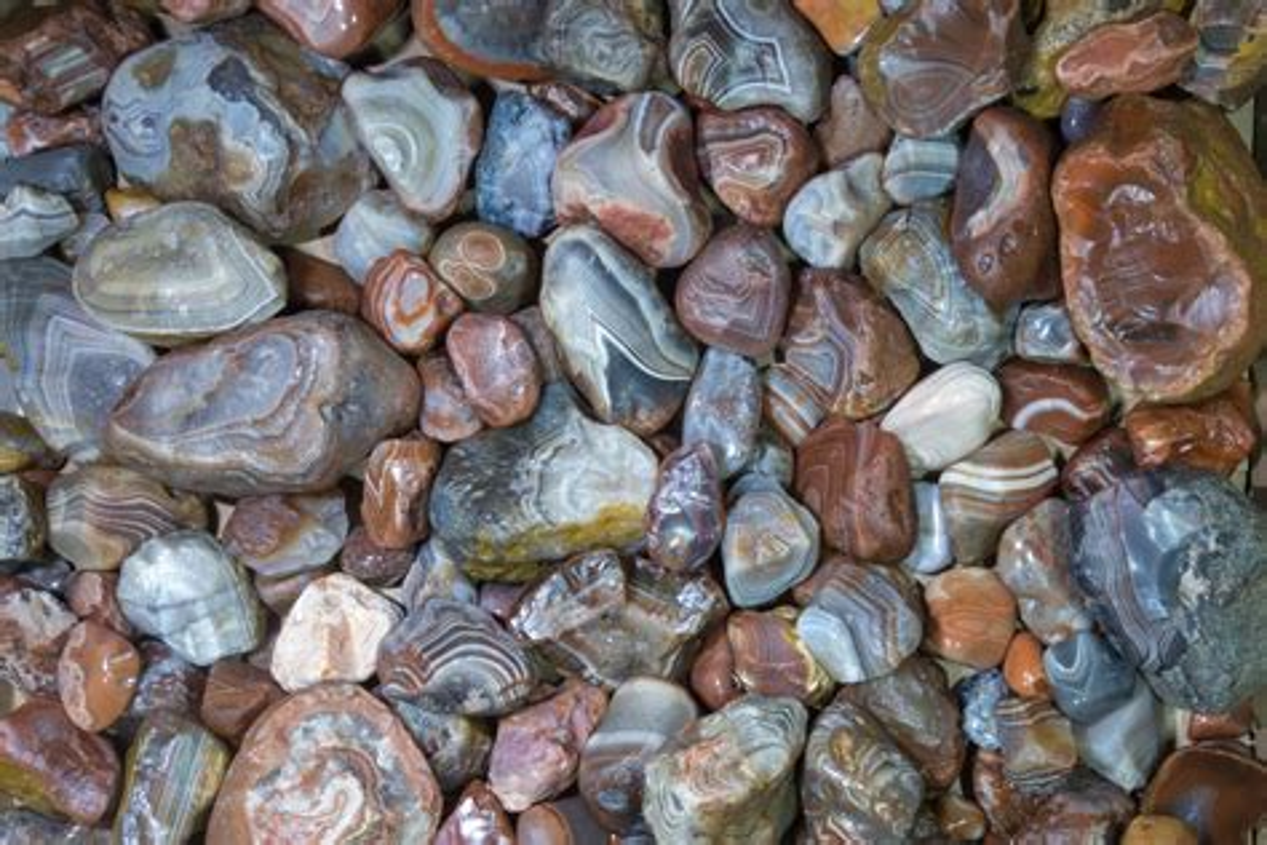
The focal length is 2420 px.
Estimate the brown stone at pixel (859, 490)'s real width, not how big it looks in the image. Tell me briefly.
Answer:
0.021m, roughly.
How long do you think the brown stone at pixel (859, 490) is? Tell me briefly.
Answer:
Somewhere around 0.030m.
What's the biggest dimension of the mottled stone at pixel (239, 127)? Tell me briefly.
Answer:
That's around 0.056m.
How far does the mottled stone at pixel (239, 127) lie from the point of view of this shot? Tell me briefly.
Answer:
0.485m or so.
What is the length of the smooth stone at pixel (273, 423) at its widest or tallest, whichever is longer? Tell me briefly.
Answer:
0.063m or so.
